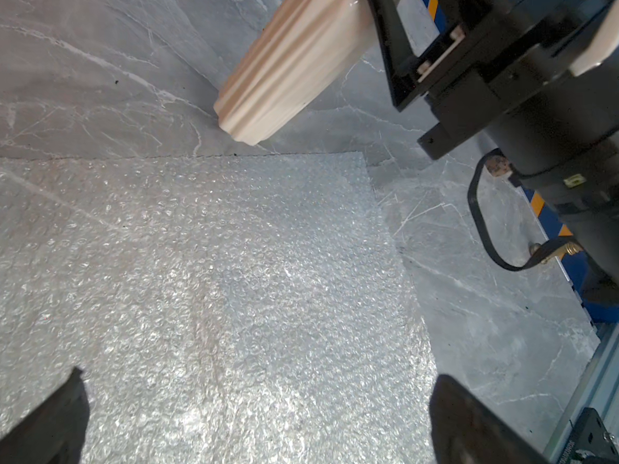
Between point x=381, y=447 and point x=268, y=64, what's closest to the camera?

point x=268, y=64

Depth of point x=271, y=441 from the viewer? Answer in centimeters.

28.6 cm

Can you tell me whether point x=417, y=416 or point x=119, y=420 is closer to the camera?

point x=119, y=420

